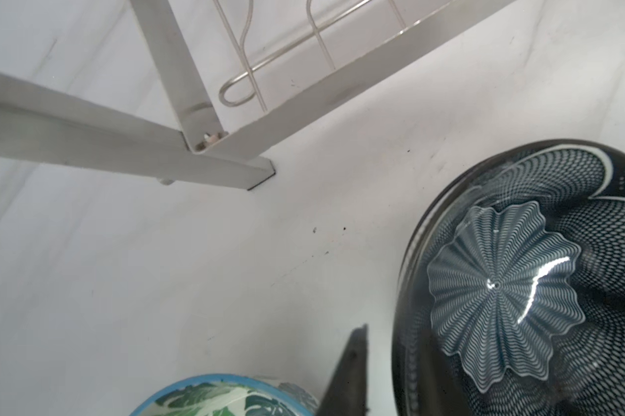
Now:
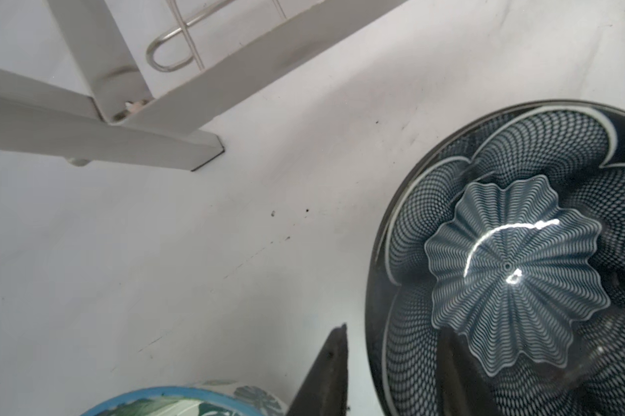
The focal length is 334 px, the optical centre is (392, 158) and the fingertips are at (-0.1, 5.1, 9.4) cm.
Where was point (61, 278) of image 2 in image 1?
[138, 278]
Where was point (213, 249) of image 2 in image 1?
[262, 259]
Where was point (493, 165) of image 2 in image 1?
[498, 191]
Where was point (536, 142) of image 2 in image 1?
[540, 173]
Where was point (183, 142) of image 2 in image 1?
[244, 165]
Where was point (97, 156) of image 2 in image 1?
[179, 178]
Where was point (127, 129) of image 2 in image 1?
[205, 157]
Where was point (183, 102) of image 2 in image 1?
[250, 136]
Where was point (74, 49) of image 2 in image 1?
[169, 92]
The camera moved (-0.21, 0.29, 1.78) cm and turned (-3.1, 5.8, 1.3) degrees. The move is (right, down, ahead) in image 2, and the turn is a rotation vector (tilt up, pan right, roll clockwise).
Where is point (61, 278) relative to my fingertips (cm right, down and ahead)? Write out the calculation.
Match in image 1: (138, 278)
Lens distortion: small
With the camera's turn undone = (138, 278) rotated by (3.1, -5.8, -1.3) degrees = (89, 274)
Shift in x = 89 - 61 = 28 px
Pixels from centre = 89 - 392 = -303 px
Depth = (focal length × move right - pixels from centre × move ahead) / shift = (334 × (-0.21) - (-303) × 1.78) / 28 = (-70.14 - (-539.34)) / 28 = 469.2 / 28 = 16.8 cm
Right of the camera ≈ -16.7 cm
Down from the camera ≈ 5.7 cm
Offset = (right, down, depth) - fingertips = (-16.7, 5.7, 16.8) - (-0.1, 5.1, 9.4) = (-16.6, 0.6, 7.4) cm
Is that point where the fingertips would close? no
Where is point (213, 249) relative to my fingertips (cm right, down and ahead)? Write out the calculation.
Match in image 1: (262, 259)
Lens distortion: small
With the camera's turn undone = (262, 259) rotated by (3.1, -5.8, -1.3) degrees = (226, 247)
Shift in x = 226 - 213 = 13 px
Pixels from centre = 226 - 392 = -166 px
Depth = (focal length × move right - pixels from centre × move ahead) / shift = (334 × (-0.21) - (-166) × 1.78) / 13 = (-70.14 - (-295.48)) / 13 = 225.34 / 13 = 17.3 cm
Right of the camera ≈ -9.3 cm
Down from the camera ≈ 4.4 cm
Offset = (right, down, depth) - fingertips = (-9.3, 4.4, 17.3) - (-0.1, 5.1, 9.4) = (-9.2, -0.7, 7.9) cm
Is that point where the fingertips would close? no
